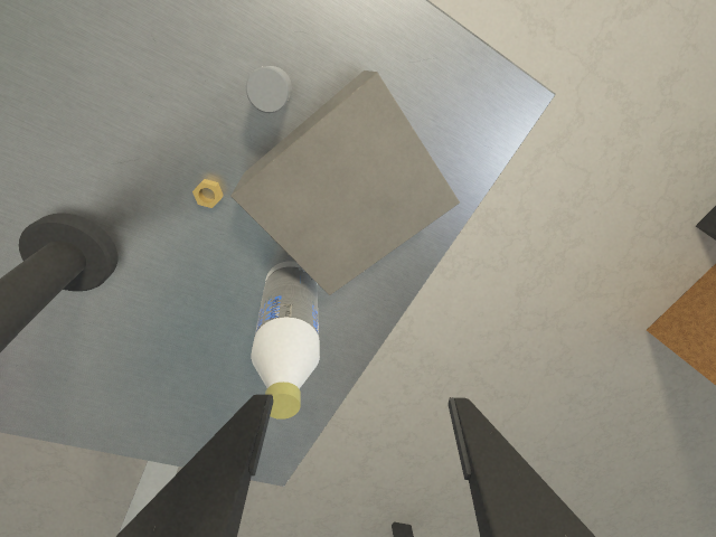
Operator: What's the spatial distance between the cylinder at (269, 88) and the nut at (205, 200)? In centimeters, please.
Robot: Approx. 15.3cm
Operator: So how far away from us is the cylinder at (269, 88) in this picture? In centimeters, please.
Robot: Approx. 31.0cm
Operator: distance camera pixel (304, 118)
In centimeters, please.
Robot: Approx. 38.6cm
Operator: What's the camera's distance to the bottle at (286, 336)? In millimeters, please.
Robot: Approx. 340mm
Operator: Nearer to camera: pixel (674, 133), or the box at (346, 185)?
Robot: The box at (346, 185)
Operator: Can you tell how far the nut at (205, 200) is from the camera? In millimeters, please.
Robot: Approx. 406mm
